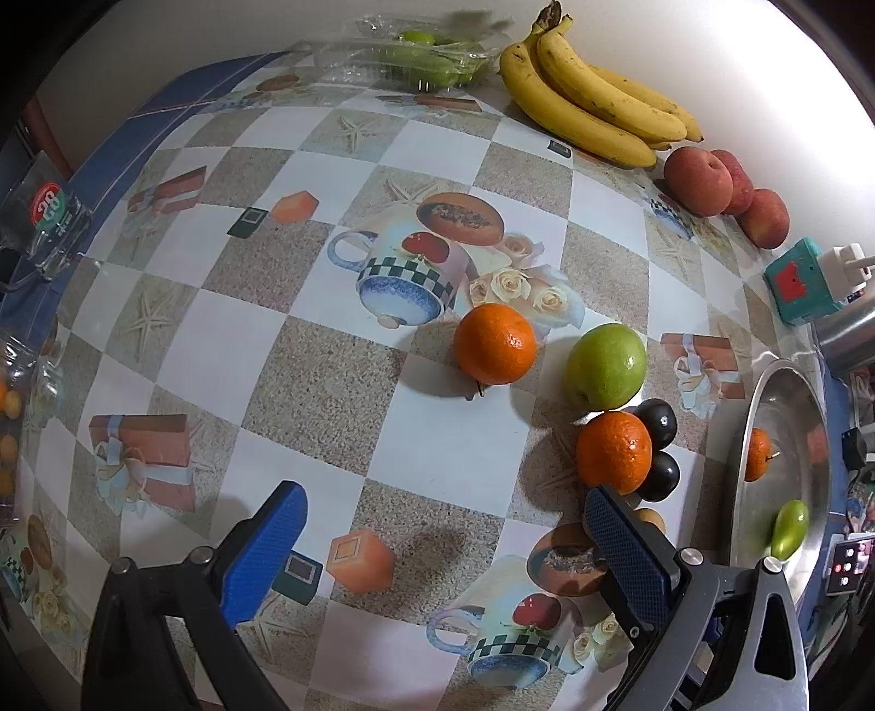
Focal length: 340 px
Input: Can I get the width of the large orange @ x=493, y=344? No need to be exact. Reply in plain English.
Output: About 36 millimeters across.
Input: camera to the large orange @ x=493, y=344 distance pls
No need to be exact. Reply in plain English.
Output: Depth: 136 millimeters.
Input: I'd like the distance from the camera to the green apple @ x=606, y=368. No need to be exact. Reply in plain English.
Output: About 137 millimeters from the camera.
